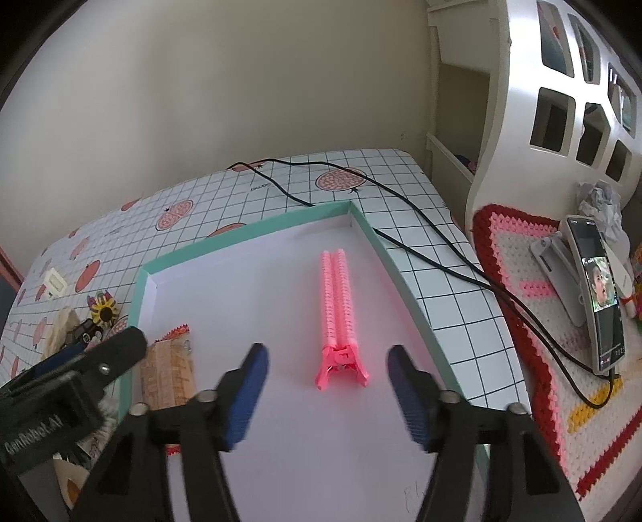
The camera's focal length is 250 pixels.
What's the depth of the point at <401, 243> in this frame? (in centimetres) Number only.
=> 23.0
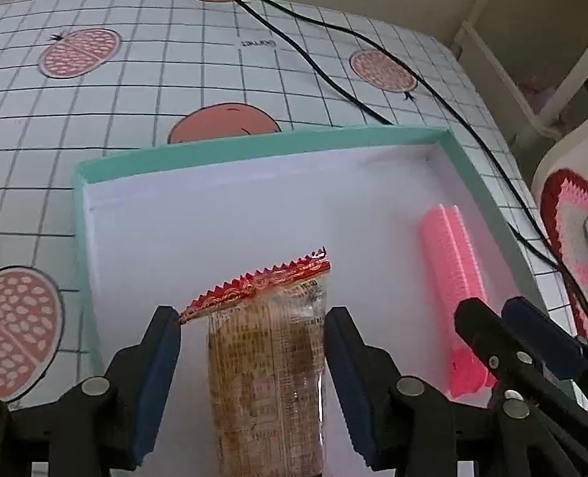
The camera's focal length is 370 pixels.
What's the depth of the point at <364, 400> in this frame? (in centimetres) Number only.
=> 7.6
